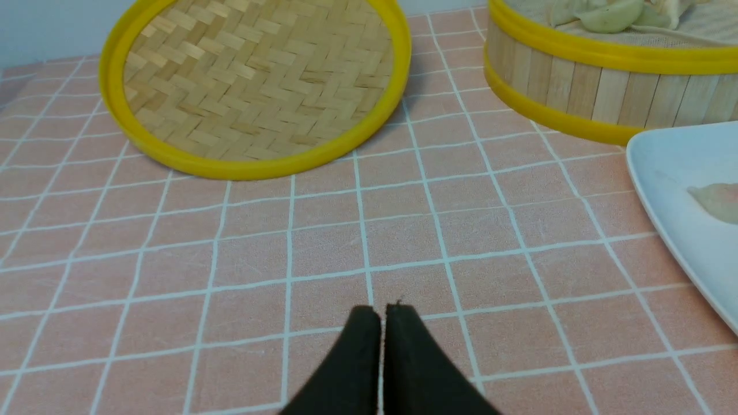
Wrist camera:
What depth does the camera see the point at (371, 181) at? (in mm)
Somewhere near 380 millimetres.
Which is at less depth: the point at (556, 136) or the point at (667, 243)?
The point at (667, 243) is closer to the camera.
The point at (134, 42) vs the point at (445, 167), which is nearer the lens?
That's the point at (445, 167).
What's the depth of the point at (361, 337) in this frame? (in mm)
About 97 millimetres.
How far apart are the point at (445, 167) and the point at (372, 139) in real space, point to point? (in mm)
Roughly 69 millimetres in a straight line.
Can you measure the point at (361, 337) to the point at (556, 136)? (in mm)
Around 344 millimetres, point to point.
